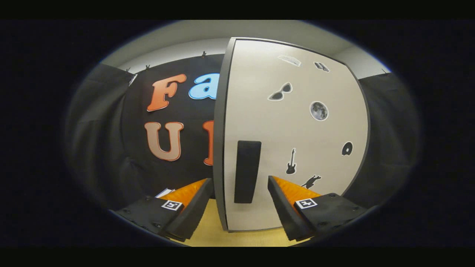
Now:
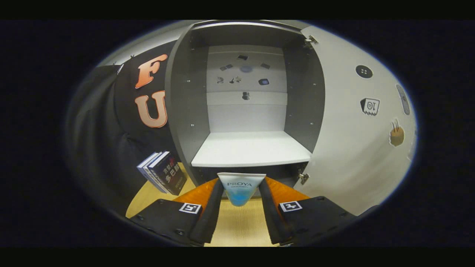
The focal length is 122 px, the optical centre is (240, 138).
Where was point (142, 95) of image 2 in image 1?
[154, 121]
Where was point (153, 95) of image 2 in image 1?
[167, 125]
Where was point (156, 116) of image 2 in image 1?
[167, 149]
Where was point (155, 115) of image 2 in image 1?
[167, 147]
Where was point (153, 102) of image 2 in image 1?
[166, 133]
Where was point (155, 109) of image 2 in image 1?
[167, 141]
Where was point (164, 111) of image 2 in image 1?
[178, 145]
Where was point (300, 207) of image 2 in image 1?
on the gripper
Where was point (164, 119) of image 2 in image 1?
[176, 154]
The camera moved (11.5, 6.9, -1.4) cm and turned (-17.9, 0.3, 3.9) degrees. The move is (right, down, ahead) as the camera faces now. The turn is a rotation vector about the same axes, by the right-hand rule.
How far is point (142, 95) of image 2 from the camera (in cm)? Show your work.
Same point in image 1: (154, 121)
Lens distortion: too large to triangulate
Estimated depth ≈ 62.2 cm
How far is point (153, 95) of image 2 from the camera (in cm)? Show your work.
Same point in image 1: (167, 125)
Lens distortion: too large to triangulate
Estimated depth ≈ 63.3 cm
